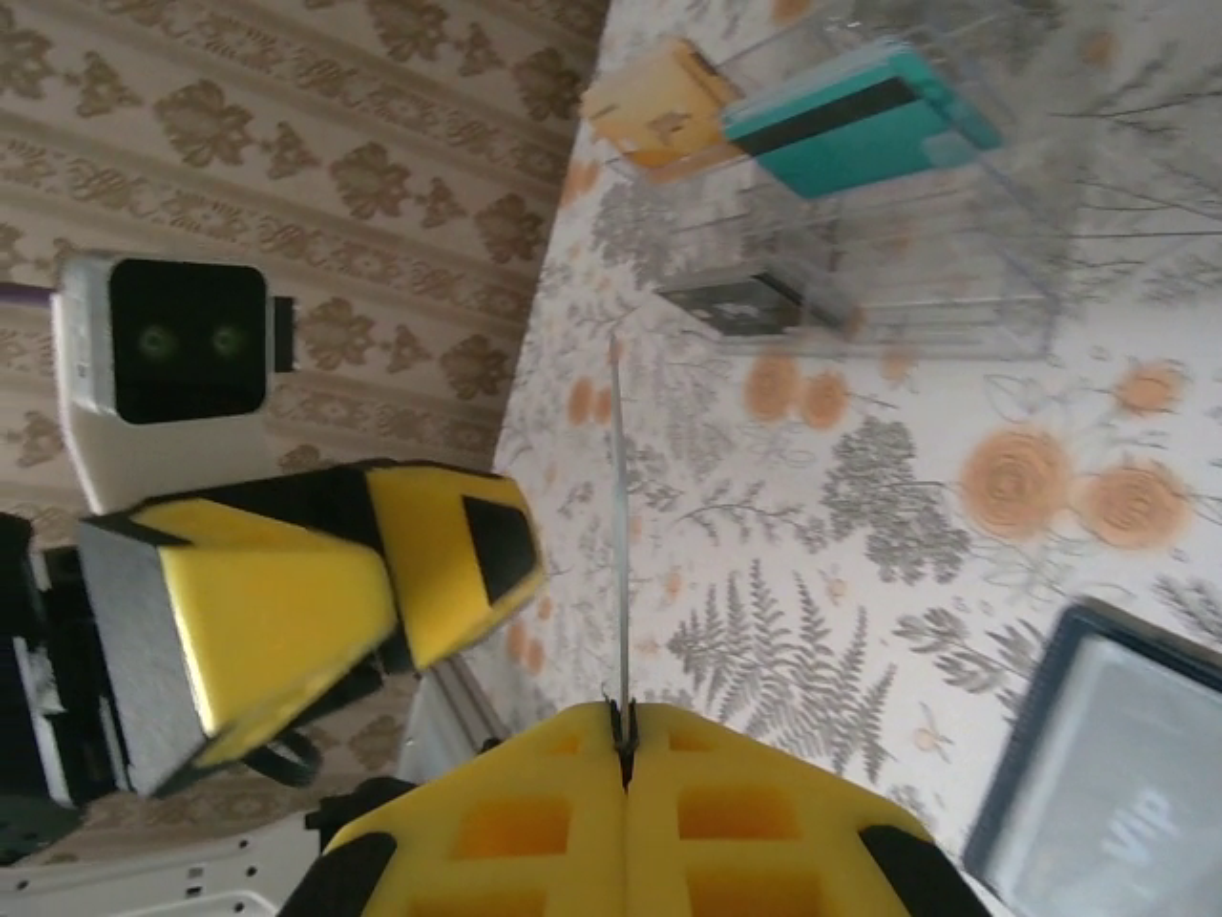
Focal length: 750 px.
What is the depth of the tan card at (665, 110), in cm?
34.4
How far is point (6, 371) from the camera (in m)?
0.568
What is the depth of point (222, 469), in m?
0.202
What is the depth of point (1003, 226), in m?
0.294
